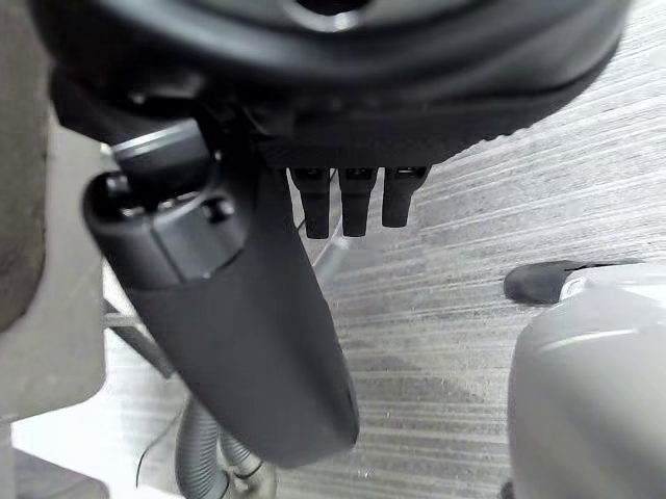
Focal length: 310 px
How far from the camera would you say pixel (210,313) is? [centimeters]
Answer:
5.0 centimeters
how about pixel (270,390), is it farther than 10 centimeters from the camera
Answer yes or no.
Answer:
No
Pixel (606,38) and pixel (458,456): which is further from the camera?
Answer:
Pixel (458,456)
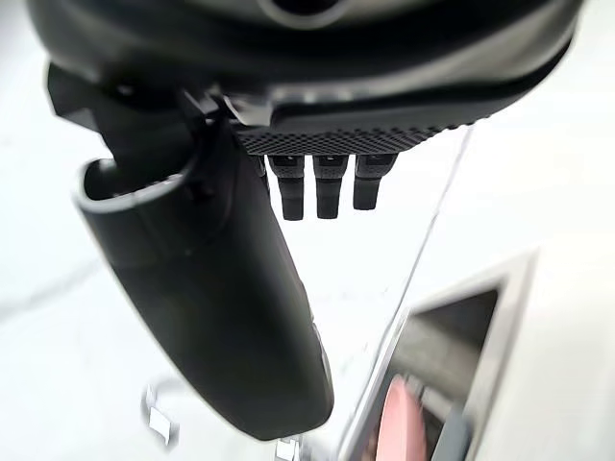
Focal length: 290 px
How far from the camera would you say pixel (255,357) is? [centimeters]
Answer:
6.5 centimeters
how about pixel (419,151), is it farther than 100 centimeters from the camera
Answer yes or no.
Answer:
No
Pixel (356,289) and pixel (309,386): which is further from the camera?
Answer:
Pixel (356,289)
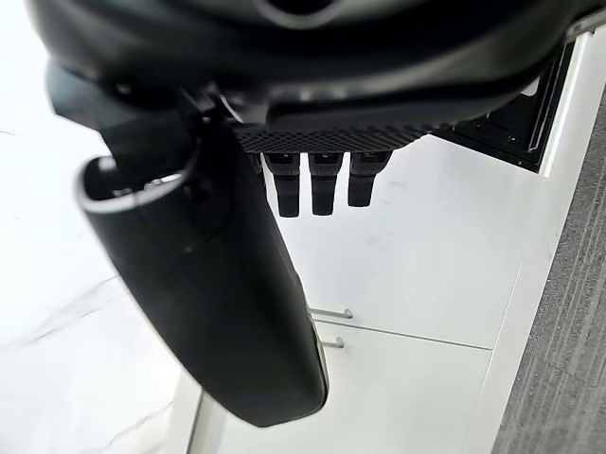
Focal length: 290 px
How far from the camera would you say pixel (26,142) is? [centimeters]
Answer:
54.2 centimeters
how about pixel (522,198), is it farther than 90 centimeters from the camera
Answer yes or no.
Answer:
No
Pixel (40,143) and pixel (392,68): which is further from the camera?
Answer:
Pixel (40,143)
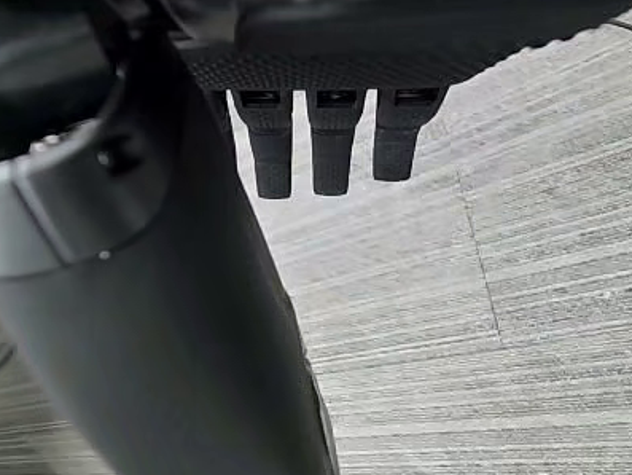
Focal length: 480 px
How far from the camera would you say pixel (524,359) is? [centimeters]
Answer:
57.1 centimeters
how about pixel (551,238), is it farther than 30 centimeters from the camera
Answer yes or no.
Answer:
Yes
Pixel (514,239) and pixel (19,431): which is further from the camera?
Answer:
Pixel (19,431)
